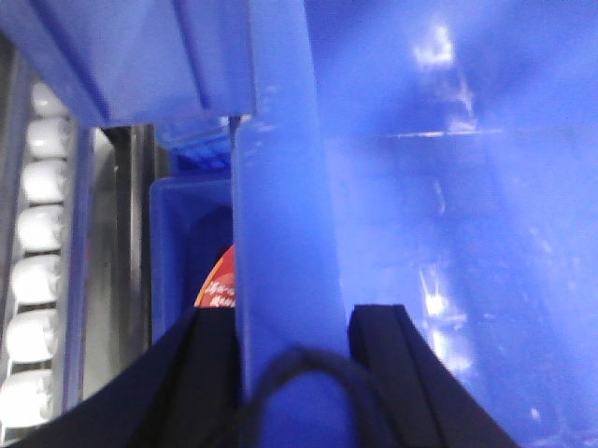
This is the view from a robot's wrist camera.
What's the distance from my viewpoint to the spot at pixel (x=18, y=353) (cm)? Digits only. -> 28.6
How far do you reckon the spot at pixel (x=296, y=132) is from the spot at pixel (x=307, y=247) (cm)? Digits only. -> 3.6
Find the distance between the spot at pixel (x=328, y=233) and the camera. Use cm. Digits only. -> 11.2
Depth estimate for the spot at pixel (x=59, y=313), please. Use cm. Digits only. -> 29.8
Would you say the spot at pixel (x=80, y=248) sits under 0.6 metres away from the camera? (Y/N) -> Y
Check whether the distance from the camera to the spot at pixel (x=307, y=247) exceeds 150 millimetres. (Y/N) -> N
